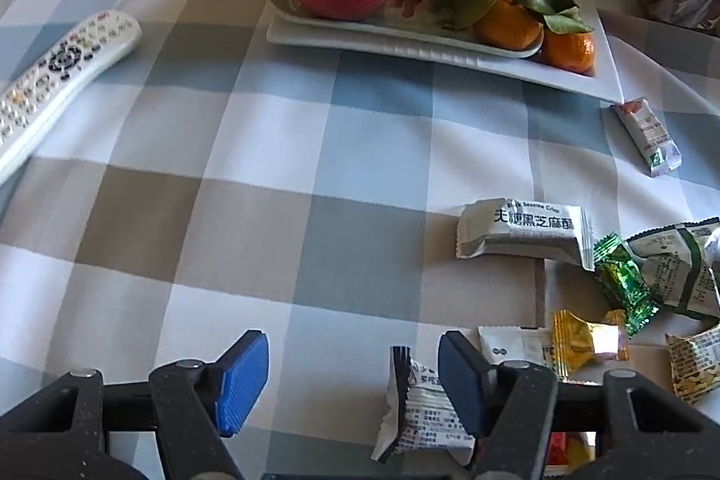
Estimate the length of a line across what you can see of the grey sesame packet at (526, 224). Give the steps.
Actual size ~ 3.0 cm
Opposite edges: (524, 256), (529, 201)
Size in the image = sqrt((529 - 524)**2 + (256 - 201)**2) = 55 px
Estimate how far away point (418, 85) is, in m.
0.301
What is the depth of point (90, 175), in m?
0.256
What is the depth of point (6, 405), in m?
0.196
